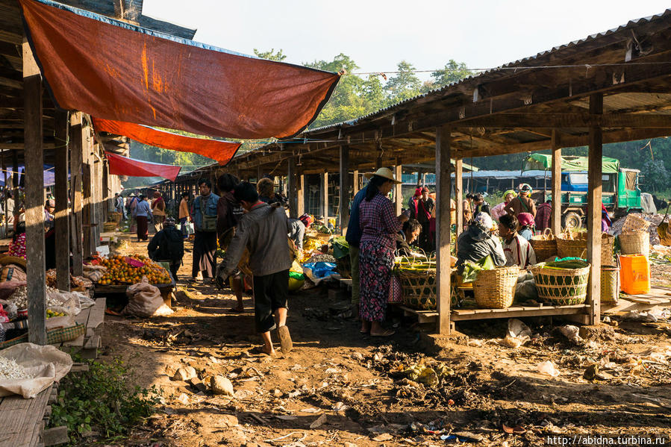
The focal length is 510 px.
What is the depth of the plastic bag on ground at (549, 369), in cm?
536.3
